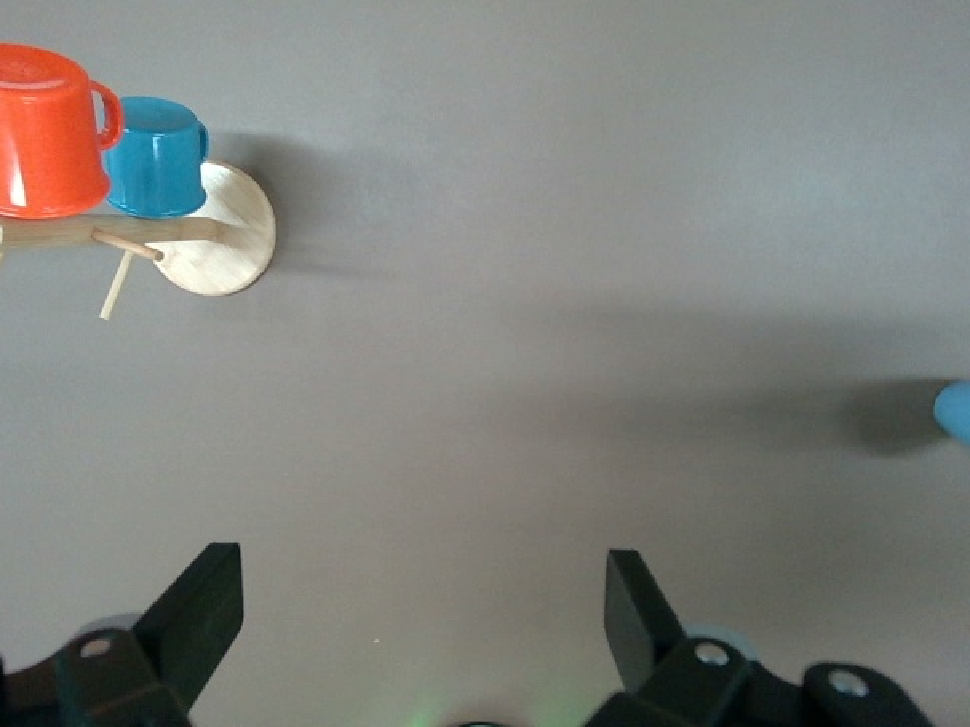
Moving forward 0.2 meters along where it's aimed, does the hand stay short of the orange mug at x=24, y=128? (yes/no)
No
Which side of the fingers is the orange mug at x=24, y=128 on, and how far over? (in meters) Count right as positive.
-0.216
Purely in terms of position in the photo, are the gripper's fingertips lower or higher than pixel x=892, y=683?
Higher
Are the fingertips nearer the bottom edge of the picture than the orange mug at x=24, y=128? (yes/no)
Yes
